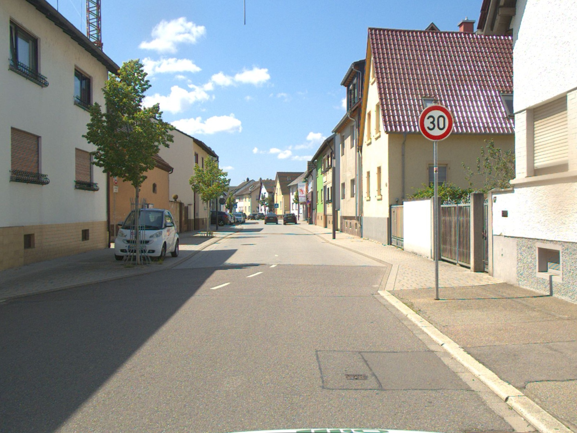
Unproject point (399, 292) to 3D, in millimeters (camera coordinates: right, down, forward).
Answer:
(2119, 1369, 11022)

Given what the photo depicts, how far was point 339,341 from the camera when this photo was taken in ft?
23.0

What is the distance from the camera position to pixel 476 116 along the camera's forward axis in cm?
2645

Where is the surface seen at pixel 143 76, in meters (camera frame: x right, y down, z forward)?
(-4.16, -3.84, 16.92)

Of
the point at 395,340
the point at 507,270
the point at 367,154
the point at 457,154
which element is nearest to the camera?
the point at 395,340

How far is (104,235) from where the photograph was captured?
23.7m

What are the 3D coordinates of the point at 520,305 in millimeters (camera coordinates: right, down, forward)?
(3628, 1319, 8959)

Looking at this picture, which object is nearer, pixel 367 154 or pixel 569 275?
pixel 569 275

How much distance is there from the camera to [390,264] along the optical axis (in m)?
16.0

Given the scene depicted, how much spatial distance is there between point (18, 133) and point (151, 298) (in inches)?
317

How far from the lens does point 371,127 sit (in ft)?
99.2

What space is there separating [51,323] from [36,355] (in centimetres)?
214

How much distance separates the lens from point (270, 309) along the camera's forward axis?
9.36 m

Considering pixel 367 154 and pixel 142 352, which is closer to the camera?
pixel 142 352

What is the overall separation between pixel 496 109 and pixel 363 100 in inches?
296

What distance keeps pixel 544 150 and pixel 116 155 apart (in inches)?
432

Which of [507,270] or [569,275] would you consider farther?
[507,270]

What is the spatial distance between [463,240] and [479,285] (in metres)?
4.00

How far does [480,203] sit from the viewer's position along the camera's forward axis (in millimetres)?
13554

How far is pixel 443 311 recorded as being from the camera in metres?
8.79

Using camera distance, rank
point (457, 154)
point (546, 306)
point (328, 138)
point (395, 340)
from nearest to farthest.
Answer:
point (395, 340), point (546, 306), point (457, 154), point (328, 138)

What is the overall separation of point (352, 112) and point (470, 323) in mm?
26943

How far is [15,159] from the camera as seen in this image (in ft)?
52.4
